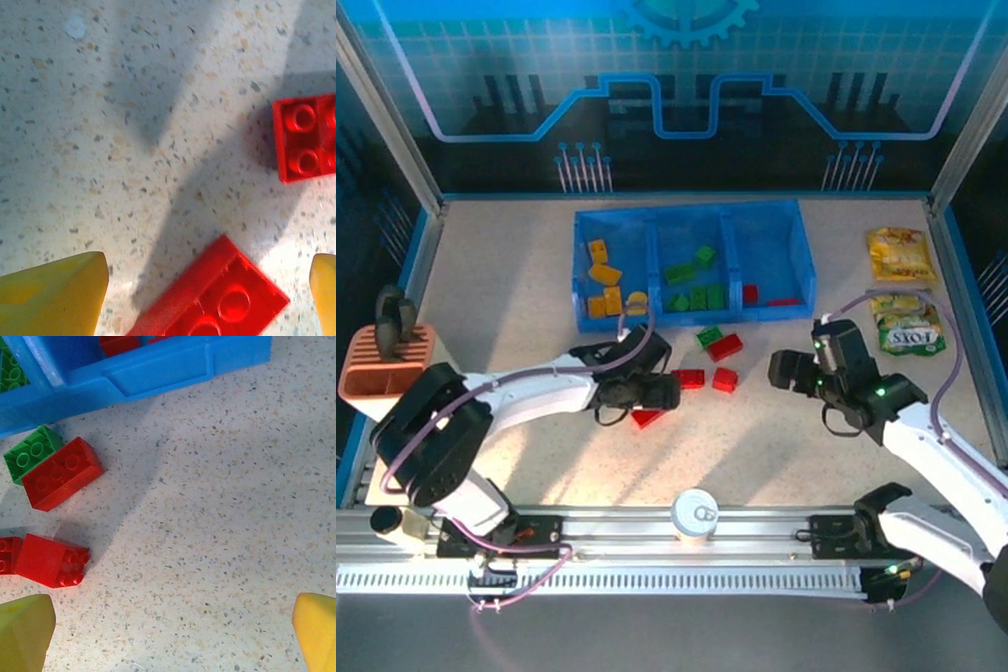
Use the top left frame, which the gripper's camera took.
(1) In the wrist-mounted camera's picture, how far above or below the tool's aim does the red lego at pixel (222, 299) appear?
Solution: Down by 2.1cm.
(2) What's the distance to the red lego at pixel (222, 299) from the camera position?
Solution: About 10.5cm.
